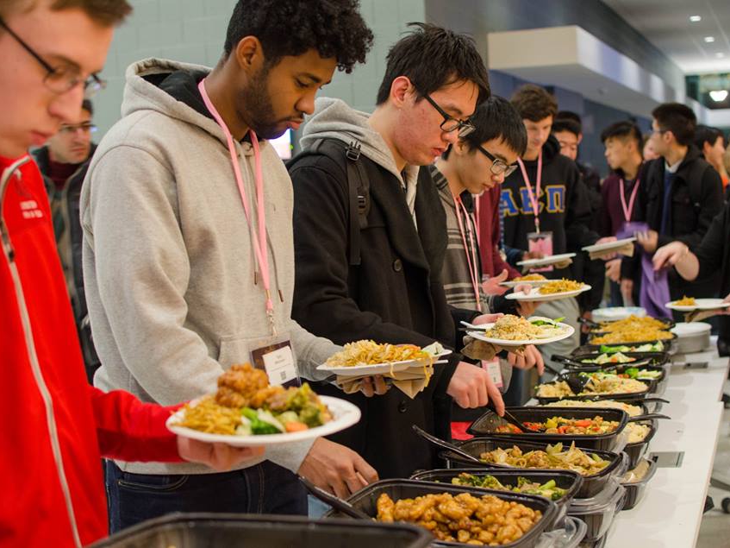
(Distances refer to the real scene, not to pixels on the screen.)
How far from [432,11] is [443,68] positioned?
3.54 meters

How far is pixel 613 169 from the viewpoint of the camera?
6.88m

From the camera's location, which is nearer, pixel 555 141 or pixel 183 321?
pixel 183 321

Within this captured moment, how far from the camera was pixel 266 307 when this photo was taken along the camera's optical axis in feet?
5.41

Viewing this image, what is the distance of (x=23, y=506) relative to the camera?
3.74 feet

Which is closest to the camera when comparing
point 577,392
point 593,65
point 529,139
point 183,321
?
point 183,321

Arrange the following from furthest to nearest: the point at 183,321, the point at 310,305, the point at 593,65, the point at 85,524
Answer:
the point at 593,65, the point at 310,305, the point at 183,321, the point at 85,524

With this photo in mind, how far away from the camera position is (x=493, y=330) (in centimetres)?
241

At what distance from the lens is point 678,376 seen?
3786mm

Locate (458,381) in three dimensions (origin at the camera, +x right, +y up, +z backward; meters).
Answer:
(0.21, -0.24, -2.02)

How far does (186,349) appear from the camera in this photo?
1.42 m

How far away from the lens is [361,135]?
2242mm

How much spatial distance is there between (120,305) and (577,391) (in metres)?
1.98

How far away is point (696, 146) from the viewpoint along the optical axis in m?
6.42

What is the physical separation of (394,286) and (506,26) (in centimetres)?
599

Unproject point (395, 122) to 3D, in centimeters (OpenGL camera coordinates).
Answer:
(8, 39, -235)

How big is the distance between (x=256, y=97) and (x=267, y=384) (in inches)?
25.0

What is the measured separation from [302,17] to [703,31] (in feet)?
47.0

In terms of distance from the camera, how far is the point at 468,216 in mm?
2990

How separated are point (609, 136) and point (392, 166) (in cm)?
499

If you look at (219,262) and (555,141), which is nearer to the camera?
(219,262)

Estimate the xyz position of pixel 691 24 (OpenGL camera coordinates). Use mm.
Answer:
(4993, 3808, -13767)

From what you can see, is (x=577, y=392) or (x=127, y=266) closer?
(x=127, y=266)
